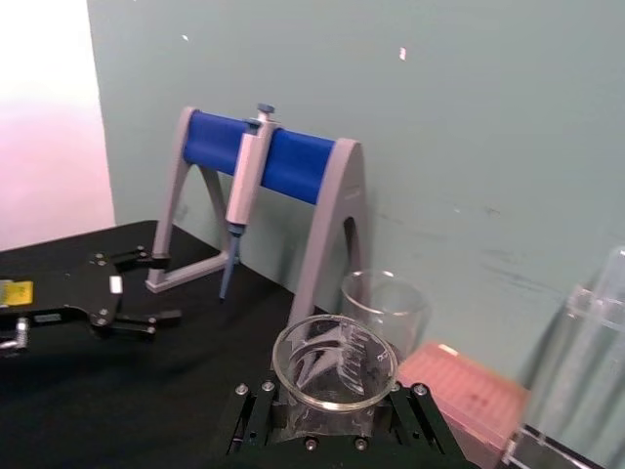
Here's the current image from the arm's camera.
> Is the spot at (550,252) more than 27 cm from where the picture was taken? True or false?
true
> The spot at (471,423) from the spot at (386,328), distance (cm)?
11.4
> How far back from the lens is the spot at (143,401) (cm)?
39.6
> I need to know which is nearer the camera, the spot at (441,289) or the spot at (489,56).
spot at (489,56)
> Report the depth value at the spot at (471,423). Answer in cm.
35.3
> Say the depth of the spot at (490,250). Answer in cm.
39.9
> Estimate the true distance between the spot at (143,401) and the spot at (441,289). Answer in cm.
34.9
> How far is the spot at (386,328) from where the picture was taken (cm)?
39.5
